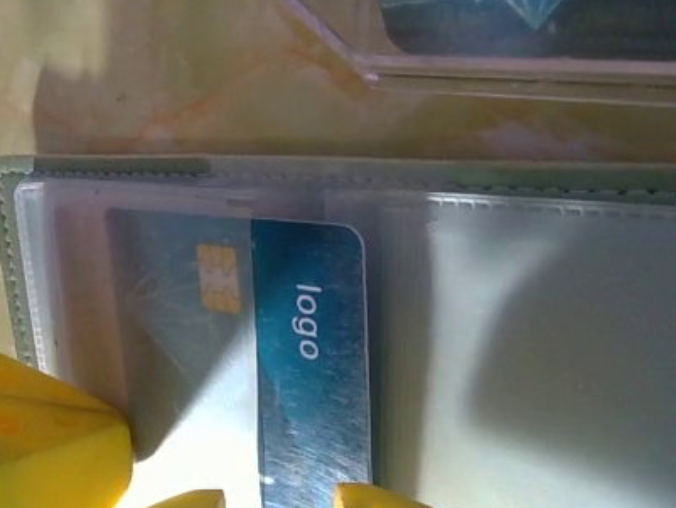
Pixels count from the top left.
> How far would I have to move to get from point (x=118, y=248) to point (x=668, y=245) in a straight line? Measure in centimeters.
About 8.9 cm.
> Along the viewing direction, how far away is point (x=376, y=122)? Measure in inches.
Close to 3.8 in.
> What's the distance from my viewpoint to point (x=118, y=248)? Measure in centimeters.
11.9 cm or so.
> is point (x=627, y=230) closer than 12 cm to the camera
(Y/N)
Y
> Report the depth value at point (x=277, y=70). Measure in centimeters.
It's 10.4 cm away.
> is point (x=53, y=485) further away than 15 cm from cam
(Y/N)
N
